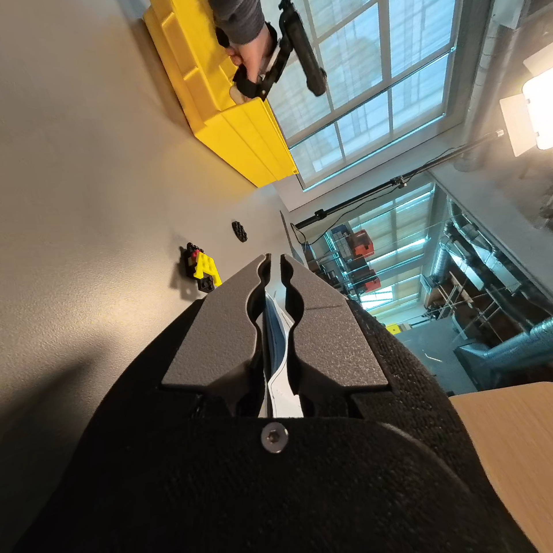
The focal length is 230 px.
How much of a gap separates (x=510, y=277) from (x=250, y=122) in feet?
13.32

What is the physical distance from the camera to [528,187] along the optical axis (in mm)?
2535

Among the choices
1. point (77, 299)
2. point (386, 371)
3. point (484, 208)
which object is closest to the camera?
point (386, 371)

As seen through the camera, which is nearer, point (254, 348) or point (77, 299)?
point (254, 348)

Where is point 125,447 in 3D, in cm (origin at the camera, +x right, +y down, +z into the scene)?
(-3.4, 3.8, 5.2)

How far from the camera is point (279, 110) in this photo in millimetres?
2665

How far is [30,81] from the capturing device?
130 millimetres

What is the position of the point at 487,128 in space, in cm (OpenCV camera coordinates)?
(225.7, -158.1, 248.5)

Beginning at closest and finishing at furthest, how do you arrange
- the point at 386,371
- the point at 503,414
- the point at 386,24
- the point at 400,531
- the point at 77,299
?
the point at 400,531 → the point at 386,371 → the point at 77,299 → the point at 503,414 → the point at 386,24

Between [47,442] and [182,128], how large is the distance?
32.9 cm

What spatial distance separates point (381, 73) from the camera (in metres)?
2.58

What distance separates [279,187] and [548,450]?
135.78 inches

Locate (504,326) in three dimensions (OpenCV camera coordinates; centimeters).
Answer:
(399.7, 88.0, 406.3)

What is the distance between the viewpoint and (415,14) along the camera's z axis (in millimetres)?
2246

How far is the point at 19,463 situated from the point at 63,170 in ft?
0.44

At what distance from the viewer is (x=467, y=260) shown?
3.79m

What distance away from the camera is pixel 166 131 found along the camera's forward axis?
0.832 ft

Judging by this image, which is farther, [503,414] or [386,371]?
[503,414]

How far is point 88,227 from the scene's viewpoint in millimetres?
127

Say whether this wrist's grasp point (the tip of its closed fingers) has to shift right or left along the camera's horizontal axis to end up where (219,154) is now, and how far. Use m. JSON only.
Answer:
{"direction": "left", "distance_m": 0.093}

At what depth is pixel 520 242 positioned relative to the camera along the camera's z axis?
2396 millimetres

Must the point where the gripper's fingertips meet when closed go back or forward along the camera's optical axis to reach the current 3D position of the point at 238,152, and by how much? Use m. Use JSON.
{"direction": "forward", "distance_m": 0.236}

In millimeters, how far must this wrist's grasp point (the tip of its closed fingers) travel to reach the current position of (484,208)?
3570

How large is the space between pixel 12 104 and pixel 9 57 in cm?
3.4

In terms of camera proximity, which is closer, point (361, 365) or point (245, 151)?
point (361, 365)

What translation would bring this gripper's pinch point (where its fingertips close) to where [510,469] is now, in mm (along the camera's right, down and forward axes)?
(331, 286, 174)

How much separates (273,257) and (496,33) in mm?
3020
